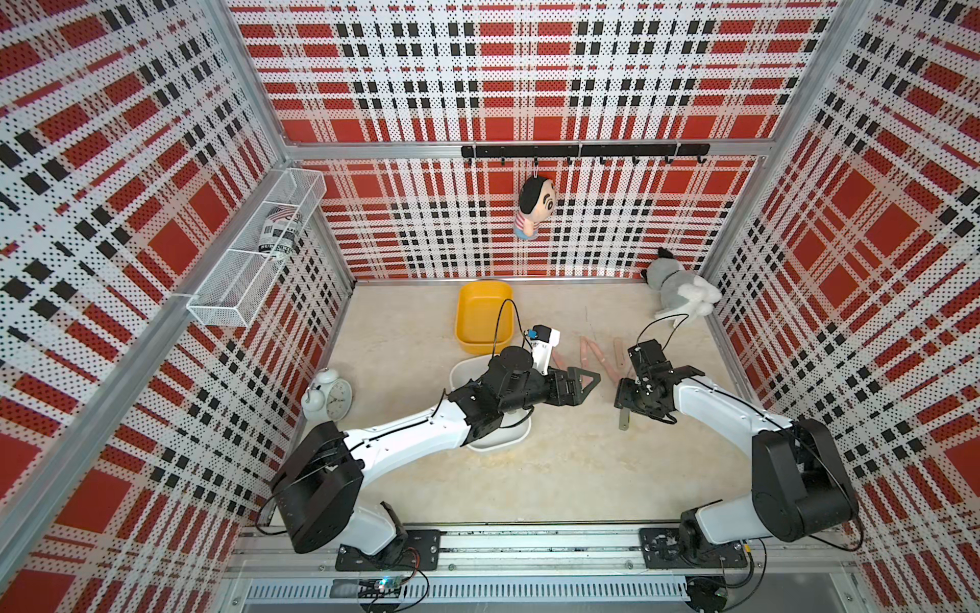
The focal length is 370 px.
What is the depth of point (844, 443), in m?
0.76
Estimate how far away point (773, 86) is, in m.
0.82
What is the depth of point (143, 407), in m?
0.58
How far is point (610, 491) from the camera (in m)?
0.83
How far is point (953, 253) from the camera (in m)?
0.57
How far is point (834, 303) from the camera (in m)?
0.78
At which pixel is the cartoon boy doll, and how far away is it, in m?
(537, 195), 0.920 m
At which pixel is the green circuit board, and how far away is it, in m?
(387, 586), 0.707 m
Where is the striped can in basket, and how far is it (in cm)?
(282, 227), 76.2 cm
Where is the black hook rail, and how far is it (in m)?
(600, 150), 0.908 m
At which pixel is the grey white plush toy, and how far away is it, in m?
(686, 296), 1.044 m
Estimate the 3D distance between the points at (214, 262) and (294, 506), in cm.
49.0
